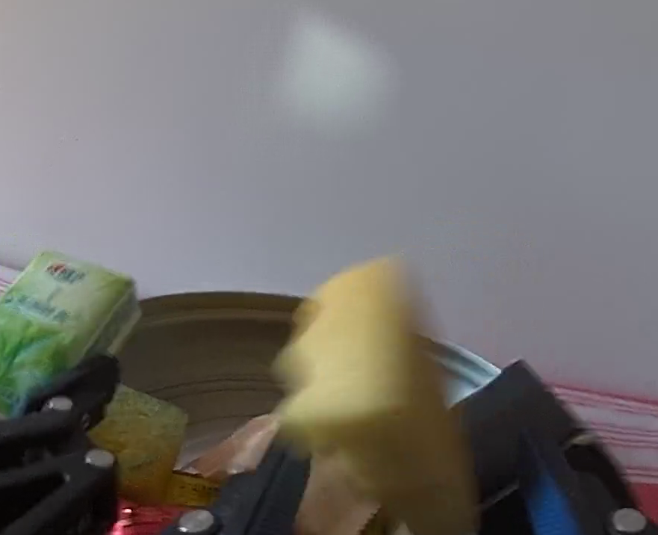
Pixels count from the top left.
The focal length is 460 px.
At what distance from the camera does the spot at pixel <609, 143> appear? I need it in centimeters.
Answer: 31.4
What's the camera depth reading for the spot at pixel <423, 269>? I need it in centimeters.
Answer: 37.5
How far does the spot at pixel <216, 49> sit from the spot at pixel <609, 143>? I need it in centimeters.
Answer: 33.7
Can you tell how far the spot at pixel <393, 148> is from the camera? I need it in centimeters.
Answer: 35.3
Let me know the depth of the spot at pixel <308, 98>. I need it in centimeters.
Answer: 35.4
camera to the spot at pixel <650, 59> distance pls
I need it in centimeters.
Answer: 28.4
